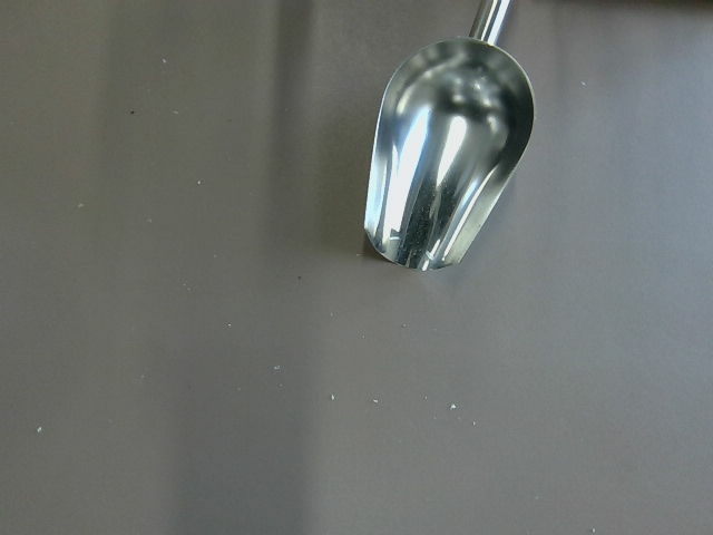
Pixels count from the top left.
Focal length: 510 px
Estimate the camera's range to pixel (596, 263). In centimeters, please. Roughly is fine.

approx. 36 cm

What's the depth to pixel (199, 39), in centimeters? Roughly is fine.

approx. 37 cm

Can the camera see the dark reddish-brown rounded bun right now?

no

At which pixel can you see a metal scoop, and how far away, in centimeters? Don't guess: give 'unknown' if it isn't shown.

(447, 156), 34 cm

